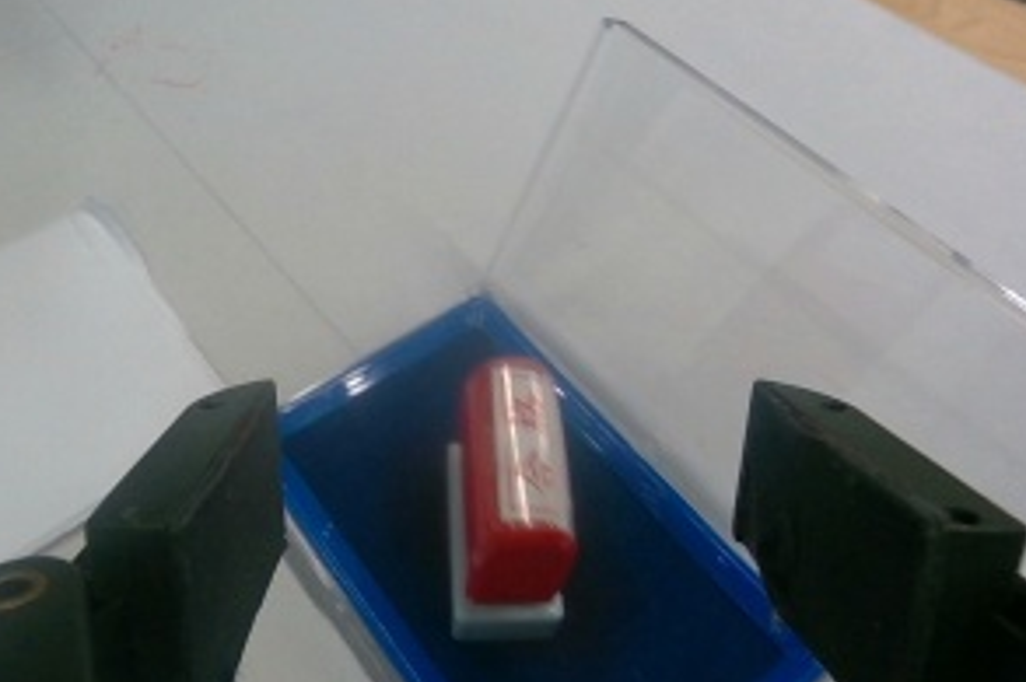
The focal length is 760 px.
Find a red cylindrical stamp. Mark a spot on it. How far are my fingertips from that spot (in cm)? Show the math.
Where the fingertips would meet: pixel (503, 435), depth ≈ 11.2 cm
Red cylindrical stamp: pixel (520, 505), depth ≈ 13.4 cm
Forward = object depth − fingertip depth = 13.4 − 11.2 = 2.2 cm
Right of the fingertips ≈ 0.5 cm
Down from the fingertips ≈ 1.4 cm
Straight-line distance = √(forward² + right² + down²) = √(2.2² + 0.5² + 1.4²) = 2.7 cm
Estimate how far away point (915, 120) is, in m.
0.304
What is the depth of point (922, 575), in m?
0.069
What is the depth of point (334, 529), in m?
0.186
